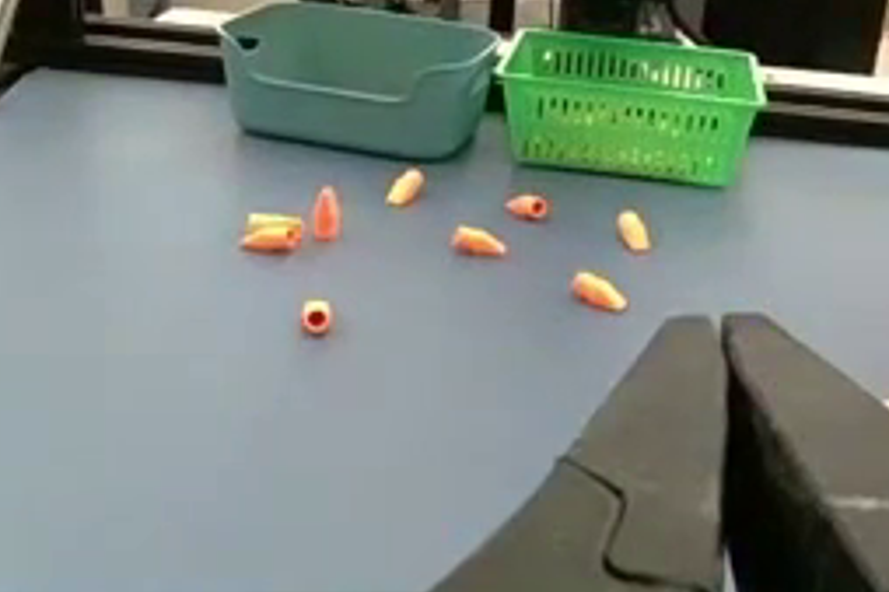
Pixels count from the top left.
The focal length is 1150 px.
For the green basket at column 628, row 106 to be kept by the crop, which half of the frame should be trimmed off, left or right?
Left.

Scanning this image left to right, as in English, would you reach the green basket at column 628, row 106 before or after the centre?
After.

